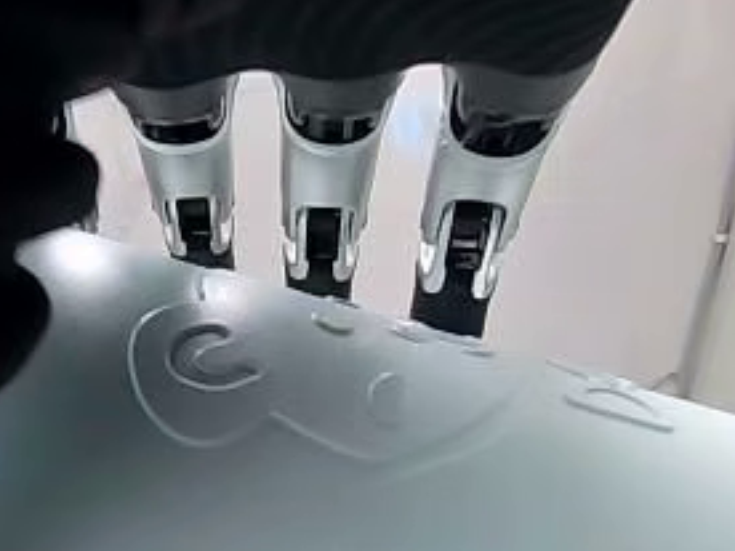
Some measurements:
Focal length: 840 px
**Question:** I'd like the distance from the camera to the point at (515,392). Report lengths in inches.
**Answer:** 4.2

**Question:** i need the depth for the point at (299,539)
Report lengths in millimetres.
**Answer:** 89

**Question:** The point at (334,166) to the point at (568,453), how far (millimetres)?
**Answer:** 95

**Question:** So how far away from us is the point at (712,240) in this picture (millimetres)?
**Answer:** 790

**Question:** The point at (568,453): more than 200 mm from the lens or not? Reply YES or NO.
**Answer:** NO.

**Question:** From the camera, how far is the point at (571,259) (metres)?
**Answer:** 0.817

